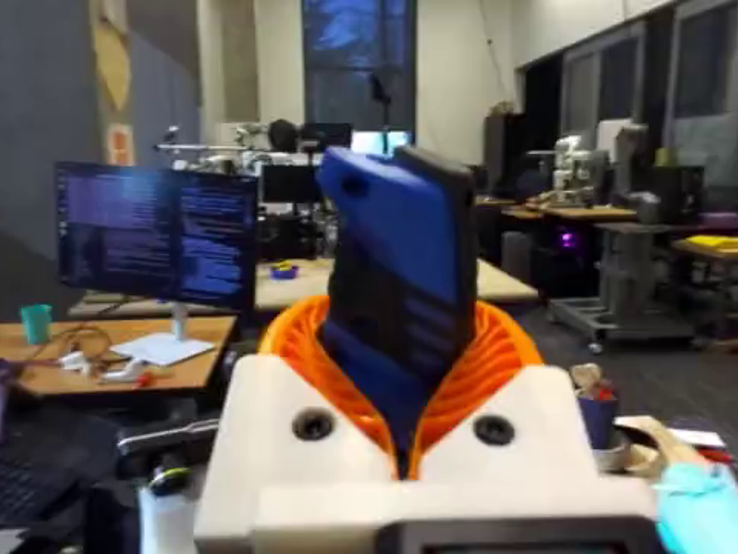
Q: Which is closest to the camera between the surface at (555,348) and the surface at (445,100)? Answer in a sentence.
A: When the surface at (555,348) and the surface at (445,100) are compared by distance to the camera, the closer is the surface at (555,348).
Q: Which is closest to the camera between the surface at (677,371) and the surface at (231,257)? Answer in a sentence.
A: When the surface at (677,371) and the surface at (231,257) are compared by distance to the camera, the closer is the surface at (231,257).
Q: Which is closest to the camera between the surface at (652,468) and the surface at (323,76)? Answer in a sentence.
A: When the surface at (652,468) and the surface at (323,76) are compared by distance to the camera, the closer is the surface at (652,468).
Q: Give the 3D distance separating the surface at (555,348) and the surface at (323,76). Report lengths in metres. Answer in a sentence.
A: The distance separating the surface at (555,348) and the surface at (323,76) is roughly 4.10 metres.
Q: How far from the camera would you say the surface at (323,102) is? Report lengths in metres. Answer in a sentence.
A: The scene depth at the surface at (323,102) is 6.11 metres.
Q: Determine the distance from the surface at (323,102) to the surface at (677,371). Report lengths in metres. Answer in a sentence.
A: In the real scene, the surface at (323,102) and the surface at (677,371) are separated by 4.52 metres, point to point.
